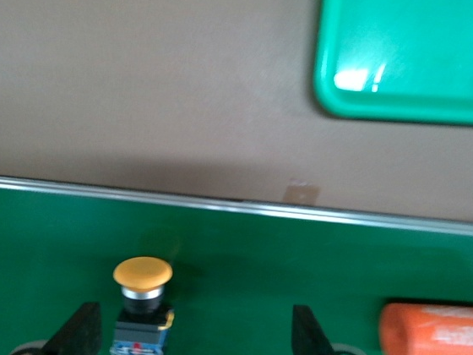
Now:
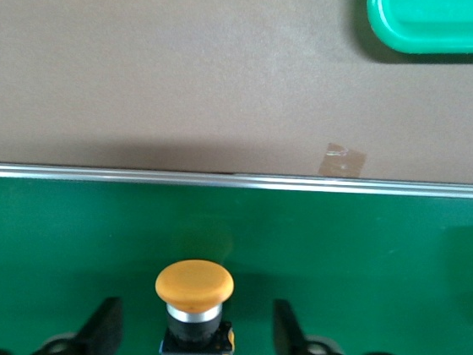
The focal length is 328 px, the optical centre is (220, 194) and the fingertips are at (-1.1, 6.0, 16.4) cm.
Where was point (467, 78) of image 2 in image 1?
[395, 135]
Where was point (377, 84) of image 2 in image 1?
[328, 135]
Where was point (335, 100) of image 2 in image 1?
[296, 145]
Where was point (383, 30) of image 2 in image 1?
[325, 98]
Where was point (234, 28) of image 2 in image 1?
[220, 89]
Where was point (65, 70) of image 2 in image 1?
[91, 112]
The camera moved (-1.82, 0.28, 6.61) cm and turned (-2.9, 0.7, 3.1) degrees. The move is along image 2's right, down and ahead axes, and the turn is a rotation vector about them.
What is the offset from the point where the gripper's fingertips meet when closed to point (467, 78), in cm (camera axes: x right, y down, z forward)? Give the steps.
Same point in image 1: (395, 135)
Lens distortion: small
Without the rotation = (395, 135) rotated by (2.9, -0.7, -3.1) degrees = (388, 109)
Disparity in x = 388 - 467 = -79 px
Pixels from centre = 388 - 220 = 168 px
Depth = (focal length × move right - pixels from centre × move ahead) / disparity = (328 × (-1.82) - 168 × 6.61) / (-79) = (-596.96 - 1110.48) / (-79) = -1707.44 / (-79) = 21.6 cm
Right of the camera = (x - centre x) × depth / focal length = (467 - 220) × 21.6 / 328 = 16.3 cm
Down from the camera = (y - centre y) × depth / focal length = (78 - 194) × 21.6 / 328 = -7.6 cm
Offset = (right, down, depth) - fingertips = (16.3, -7.6, 21.6) - (-1.1, 6.0, 16.4) = (17.4, -13.6, 5.2) cm
Between the fingers? no
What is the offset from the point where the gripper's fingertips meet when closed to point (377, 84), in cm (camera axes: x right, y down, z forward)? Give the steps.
Same point in image 1: (328, 135)
Lens distortion: small
Without the rotation = (328, 135) rotated by (2.9, -0.7, -3.1) degrees = (321, 112)
Disparity in x = 321 - 377 = -56 px
Pixels from centre = 321 - 220 = 101 px
Depth = (focal length × move right - pixels from centre × move ahead) / disparity = (328 × (-1.82) - 101 × 6.61) / (-56) = (-596.96 - 667.61) / (-56) = -1264.57 / (-56) = 22.6 cm
Right of the camera = (x - centre x) × depth / focal length = (377 - 220) × 22.6 / 328 = 10.8 cm
Down from the camera = (y - centre y) × depth / focal length = (84 - 194) × 22.6 / 328 = -7.6 cm
Offset = (right, down, depth) - fingertips = (10.8, -7.6, 22.6) - (-1.1, 6.0, 16.4) = (11.9, -13.6, 6.2) cm
Between the fingers? no
